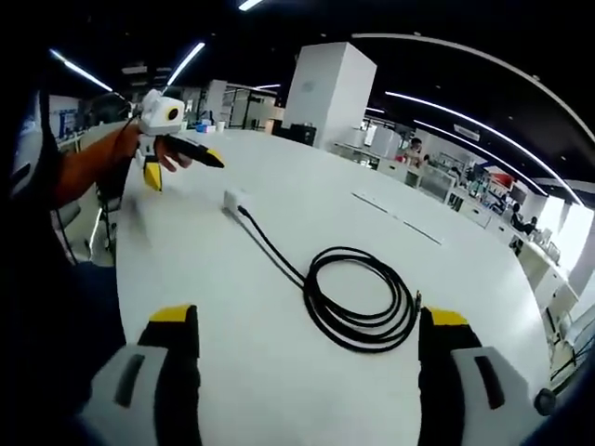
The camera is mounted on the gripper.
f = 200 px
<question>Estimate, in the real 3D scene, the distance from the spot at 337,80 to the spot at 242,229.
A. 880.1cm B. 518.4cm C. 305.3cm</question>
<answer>C</answer>
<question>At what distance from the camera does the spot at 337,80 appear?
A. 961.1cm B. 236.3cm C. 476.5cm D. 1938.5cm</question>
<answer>B</answer>
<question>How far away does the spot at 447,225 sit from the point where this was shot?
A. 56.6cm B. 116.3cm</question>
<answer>A</answer>
